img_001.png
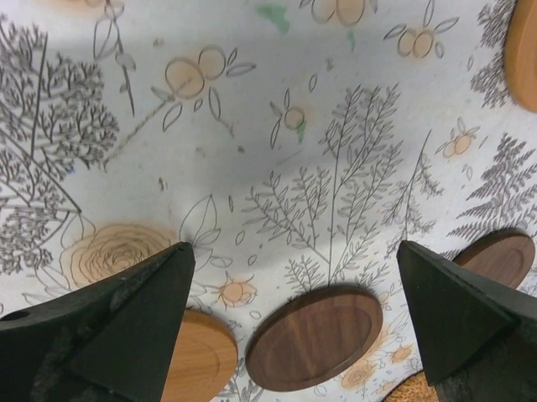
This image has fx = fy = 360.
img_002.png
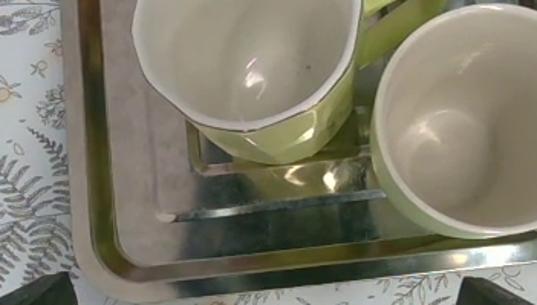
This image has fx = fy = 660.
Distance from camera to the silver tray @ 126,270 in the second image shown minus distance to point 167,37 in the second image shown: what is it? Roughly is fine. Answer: Something like 76 millimeters.
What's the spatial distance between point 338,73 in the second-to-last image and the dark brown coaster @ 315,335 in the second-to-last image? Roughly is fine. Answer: About 148 millimeters, straight-line.
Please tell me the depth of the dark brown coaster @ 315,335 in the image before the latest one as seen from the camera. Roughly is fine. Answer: About 210 millimeters.
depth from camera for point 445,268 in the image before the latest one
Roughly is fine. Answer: Point 445,268 in the image before the latest one sits about 104 millimeters away.
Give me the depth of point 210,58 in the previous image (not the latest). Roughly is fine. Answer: Point 210,58 in the previous image (not the latest) sits about 117 millimeters away.
